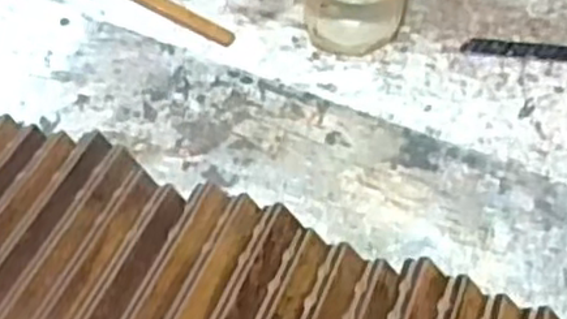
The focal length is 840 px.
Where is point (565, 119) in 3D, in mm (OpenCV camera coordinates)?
(198, -29, 619)

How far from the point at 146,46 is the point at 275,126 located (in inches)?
5.00

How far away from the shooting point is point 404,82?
0.633m

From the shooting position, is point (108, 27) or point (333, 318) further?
point (108, 27)

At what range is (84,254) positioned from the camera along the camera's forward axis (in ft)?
1.498

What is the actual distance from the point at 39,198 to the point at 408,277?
212 mm

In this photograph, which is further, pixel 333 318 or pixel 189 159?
pixel 189 159

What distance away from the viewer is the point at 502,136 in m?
0.602

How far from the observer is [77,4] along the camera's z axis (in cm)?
67.8

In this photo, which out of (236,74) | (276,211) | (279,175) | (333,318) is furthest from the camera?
(236,74)

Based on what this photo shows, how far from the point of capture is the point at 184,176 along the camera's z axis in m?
0.545

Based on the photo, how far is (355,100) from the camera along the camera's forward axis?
62.0 centimetres

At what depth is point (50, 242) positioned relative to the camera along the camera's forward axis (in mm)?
461

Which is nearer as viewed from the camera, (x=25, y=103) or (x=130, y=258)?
(x=130, y=258)

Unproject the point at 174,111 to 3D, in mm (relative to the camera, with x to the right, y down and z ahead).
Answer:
(-77, -34, 584)

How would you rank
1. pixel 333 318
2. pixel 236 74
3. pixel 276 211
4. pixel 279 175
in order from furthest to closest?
pixel 236 74
pixel 279 175
pixel 276 211
pixel 333 318

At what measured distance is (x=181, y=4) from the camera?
68.5 centimetres

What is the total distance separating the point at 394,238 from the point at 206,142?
139 mm

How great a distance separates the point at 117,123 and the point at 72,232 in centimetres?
12.7

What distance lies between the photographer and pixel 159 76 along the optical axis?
609mm

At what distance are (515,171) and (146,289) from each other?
0.257 meters

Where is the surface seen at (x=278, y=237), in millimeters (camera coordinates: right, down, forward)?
(-3, 43, 470)

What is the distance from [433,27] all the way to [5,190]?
1.198 feet
